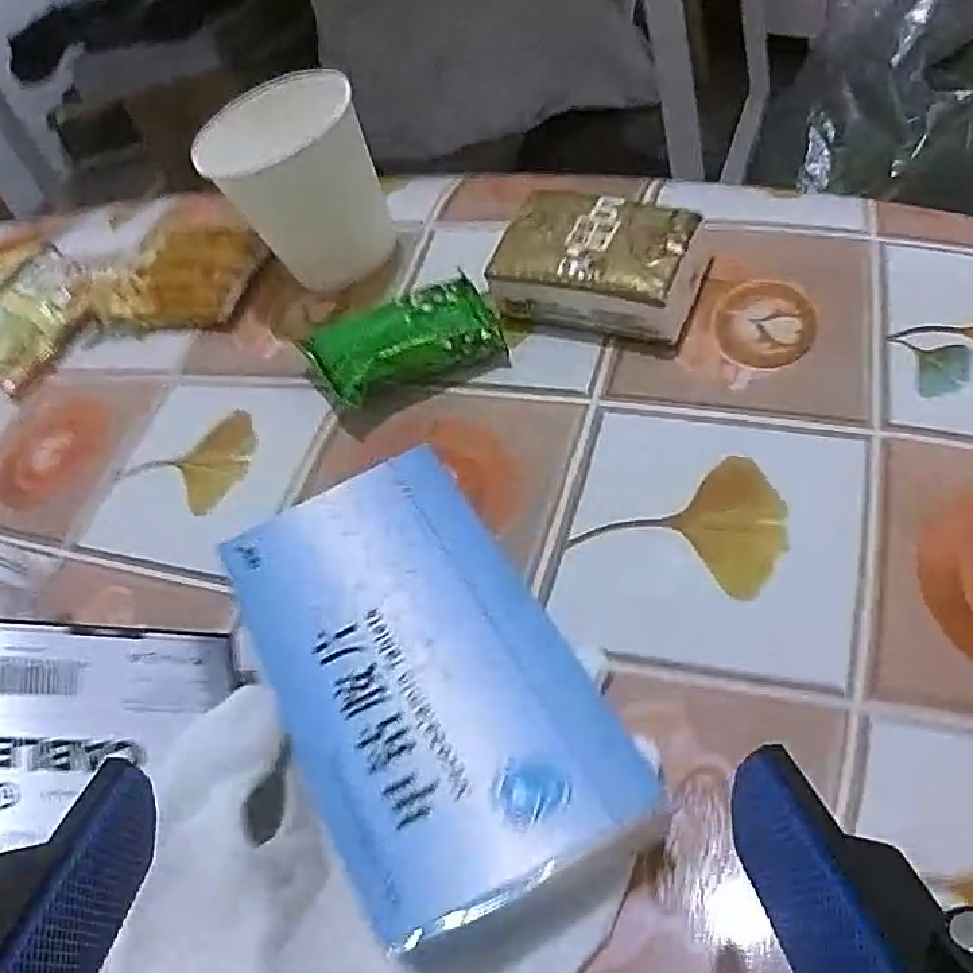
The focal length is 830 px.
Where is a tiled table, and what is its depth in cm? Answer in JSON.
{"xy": [960, 413], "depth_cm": 24.0}
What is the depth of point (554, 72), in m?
1.204
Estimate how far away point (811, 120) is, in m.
0.893
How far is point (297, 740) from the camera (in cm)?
19.7
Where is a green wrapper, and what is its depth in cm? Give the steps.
Position in the image: (406, 340)
Edges: (313, 380), (498, 313)
Span in pixels = √((498 − 313)² + (380 − 313)²) = 197 px
Physical span ≈ 7.5 cm
Depth = focal length × physical span ÷ span in pixels = 830 × 7.5 ÷ 197 = 31.6 cm
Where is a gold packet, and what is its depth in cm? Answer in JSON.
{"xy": [594, 252], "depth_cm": 28.7}
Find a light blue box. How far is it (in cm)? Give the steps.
Position in the image: (446, 723)
Edges: (298, 773), (558, 630)
Span in pixels = √((558 − 298)² + (773 − 630)²) = 297 px
Physical span ≈ 7.1 cm
Depth = focal length × physical span ÷ span in pixels = 830 × 7.1 ÷ 297 = 19.8 cm
